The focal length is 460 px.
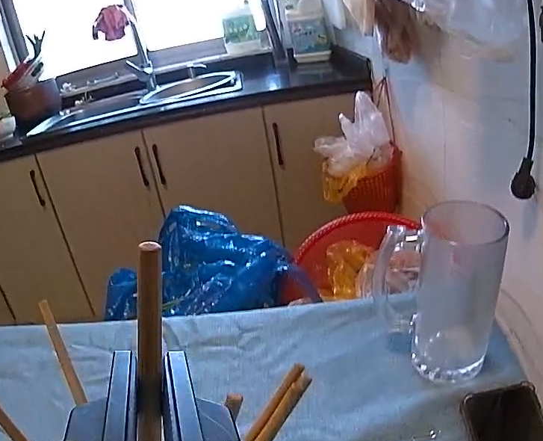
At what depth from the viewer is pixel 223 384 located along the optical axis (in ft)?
1.408

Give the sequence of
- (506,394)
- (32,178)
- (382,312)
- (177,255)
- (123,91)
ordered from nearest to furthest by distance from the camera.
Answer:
(506,394)
(382,312)
(177,255)
(32,178)
(123,91)

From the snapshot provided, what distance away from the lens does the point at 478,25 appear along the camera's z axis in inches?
19.00

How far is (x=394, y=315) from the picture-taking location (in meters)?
0.437

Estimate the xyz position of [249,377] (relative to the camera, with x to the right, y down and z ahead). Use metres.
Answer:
(-0.017, 0.154, 0.435)

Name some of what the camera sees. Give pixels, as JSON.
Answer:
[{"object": "glass mug", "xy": [452, 301]}]

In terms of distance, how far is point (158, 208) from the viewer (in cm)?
142.7

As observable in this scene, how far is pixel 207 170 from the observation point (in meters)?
1.384

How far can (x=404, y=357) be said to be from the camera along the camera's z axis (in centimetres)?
44.0

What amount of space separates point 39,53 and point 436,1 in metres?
1.522

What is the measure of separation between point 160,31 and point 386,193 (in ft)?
3.872

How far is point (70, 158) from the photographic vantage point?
1.330 m

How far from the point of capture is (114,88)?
5.730ft

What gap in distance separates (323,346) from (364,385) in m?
0.070

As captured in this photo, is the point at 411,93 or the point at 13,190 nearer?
the point at 411,93

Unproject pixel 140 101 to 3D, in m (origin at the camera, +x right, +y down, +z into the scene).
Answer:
(-0.432, -0.413, 1.491)

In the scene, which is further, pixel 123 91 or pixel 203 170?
pixel 123 91
